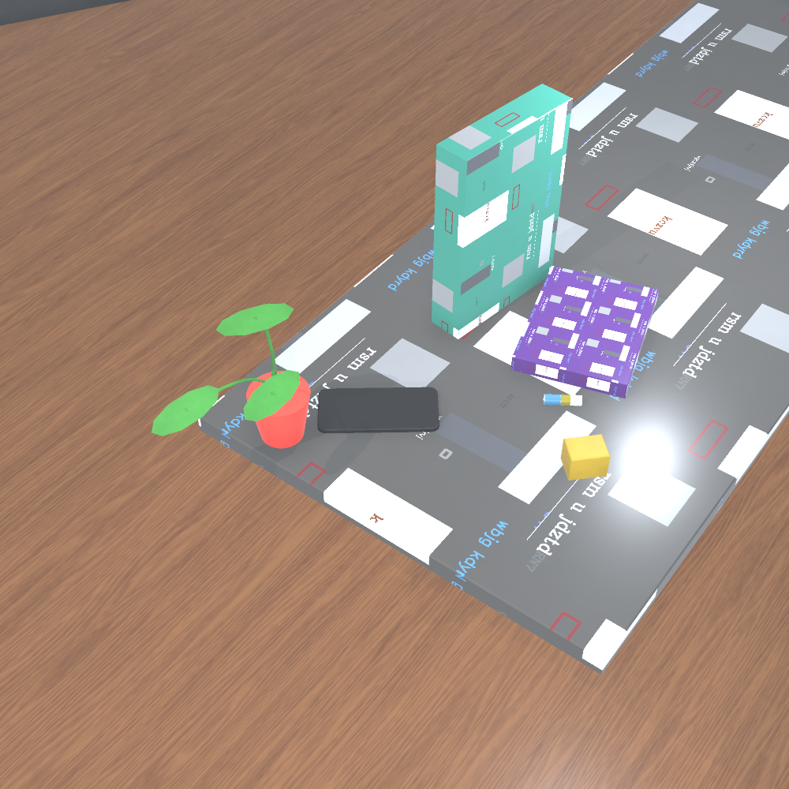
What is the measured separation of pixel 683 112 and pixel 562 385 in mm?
729

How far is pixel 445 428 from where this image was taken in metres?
1.528

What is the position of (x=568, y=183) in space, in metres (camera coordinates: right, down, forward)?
(0.283, -0.344, 1.906)

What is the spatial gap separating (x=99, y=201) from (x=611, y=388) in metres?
1.964

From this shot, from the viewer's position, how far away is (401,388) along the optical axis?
5.142ft

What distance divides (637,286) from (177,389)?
50.06 inches

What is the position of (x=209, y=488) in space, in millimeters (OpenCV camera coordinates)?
(-384, 196, 2428)

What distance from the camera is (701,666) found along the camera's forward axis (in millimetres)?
2133

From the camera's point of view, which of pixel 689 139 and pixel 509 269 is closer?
pixel 509 269

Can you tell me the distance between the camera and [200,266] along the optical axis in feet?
9.622

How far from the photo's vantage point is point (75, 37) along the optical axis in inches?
146.90

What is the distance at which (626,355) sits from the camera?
5.200 feet

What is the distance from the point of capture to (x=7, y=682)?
211.3cm

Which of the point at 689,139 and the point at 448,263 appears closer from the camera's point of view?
the point at 448,263

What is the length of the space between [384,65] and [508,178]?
2223 mm

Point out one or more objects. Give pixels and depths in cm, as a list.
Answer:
- phone (378, 410): 153.9 cm

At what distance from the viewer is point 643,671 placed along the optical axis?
2127 mm

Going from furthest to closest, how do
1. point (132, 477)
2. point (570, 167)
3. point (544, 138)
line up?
point (132, 477) → point (570, 167) → point (544, 138)
